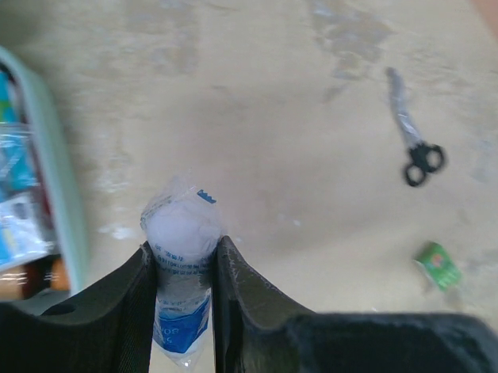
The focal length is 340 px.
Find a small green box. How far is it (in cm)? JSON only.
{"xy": [434, 260], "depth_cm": 42.1}
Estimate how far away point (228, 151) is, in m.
0.361
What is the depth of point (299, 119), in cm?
37.6
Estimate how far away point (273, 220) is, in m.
0.382
